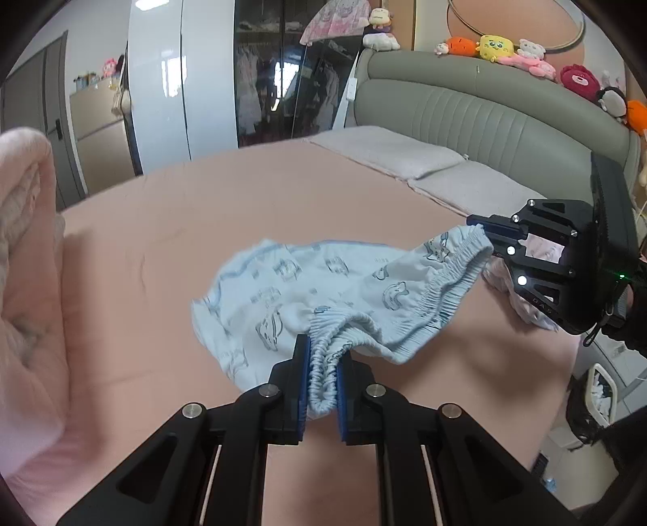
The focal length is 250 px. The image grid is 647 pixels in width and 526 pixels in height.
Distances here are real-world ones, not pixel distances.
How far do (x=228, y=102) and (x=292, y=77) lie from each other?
549mm

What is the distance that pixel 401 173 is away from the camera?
2.352 feet

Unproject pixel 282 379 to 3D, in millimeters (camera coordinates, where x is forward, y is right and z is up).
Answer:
(86, -14, -39)

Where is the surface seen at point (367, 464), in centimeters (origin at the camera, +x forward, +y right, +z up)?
(19.4, 4.9, -19.3)

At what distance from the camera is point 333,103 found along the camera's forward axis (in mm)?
1816

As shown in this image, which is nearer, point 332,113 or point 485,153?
point 485,153

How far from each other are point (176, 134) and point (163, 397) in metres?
1.855

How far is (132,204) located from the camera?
0.603m

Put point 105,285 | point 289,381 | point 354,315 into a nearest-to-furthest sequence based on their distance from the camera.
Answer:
point 289,381
point 354,315
point 105,285

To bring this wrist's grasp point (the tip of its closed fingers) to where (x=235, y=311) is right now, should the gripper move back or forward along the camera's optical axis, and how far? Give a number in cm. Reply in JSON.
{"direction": "forward", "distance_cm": 12.1}

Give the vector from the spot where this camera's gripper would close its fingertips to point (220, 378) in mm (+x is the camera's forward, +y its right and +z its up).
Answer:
(128, -116, -90)

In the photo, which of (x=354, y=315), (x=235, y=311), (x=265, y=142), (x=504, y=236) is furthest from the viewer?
(x=265, y=142)

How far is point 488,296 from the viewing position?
14.12 inches

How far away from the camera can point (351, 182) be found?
694 millimetres

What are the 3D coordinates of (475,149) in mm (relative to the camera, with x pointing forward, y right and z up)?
(742, 608, 482)

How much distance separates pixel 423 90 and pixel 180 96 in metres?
1.554

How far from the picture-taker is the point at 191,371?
0.856 feet

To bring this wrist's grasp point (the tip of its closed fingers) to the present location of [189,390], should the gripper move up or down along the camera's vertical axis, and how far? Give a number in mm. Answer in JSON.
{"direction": "down", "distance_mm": 104}

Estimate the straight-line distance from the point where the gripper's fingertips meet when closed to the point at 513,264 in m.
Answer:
0.160

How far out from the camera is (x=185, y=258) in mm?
418

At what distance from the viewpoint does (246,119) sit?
1.604m

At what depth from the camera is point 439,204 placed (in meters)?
0.612

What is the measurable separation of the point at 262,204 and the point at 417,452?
23.19 inches

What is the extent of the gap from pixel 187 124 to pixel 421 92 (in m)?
1.548

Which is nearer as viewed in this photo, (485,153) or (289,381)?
(289,381)

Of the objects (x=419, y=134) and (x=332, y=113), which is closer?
(x=419, y=134)

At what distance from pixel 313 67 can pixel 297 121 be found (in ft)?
1.679
